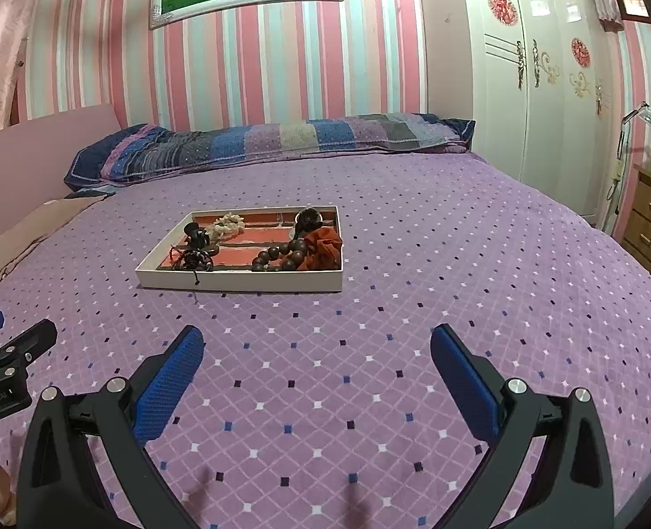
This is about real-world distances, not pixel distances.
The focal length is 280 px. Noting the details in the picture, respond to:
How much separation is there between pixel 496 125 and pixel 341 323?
1.45 metres

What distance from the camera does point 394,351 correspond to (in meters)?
0.28

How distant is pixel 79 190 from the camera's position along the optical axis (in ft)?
3.28

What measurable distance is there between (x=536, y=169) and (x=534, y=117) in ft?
1.06

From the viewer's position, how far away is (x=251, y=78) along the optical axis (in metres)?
1.44

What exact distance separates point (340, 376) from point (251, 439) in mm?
105

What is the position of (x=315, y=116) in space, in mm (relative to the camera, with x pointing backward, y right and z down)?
(-1621, -59, -959)

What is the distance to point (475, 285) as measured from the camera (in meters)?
0.36

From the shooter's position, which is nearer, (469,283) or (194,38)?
(469,283)

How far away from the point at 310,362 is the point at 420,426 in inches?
5.06

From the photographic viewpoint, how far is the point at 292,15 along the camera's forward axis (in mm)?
1218

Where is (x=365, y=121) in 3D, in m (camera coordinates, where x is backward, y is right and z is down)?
(-1.221, 0.203, -0.696)

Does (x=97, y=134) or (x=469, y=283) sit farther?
(x=97, y=134)

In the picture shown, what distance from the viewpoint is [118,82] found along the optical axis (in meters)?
1.26

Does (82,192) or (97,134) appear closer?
(82,192)

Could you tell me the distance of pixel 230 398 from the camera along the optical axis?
0.23 m

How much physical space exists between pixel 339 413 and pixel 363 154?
1.14m

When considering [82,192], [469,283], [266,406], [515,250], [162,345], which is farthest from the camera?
[82,192]

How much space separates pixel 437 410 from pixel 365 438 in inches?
2.77

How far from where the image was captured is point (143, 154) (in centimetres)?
111.8

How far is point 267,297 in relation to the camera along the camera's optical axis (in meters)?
0.37

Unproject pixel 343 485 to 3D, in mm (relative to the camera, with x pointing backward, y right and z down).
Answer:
(-161, 16, 170)

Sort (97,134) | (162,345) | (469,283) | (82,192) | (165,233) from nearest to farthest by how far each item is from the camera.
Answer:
1. (162,345)
2. (469,283)
3. (165,233)
4. (82,192)
5. (97,134)
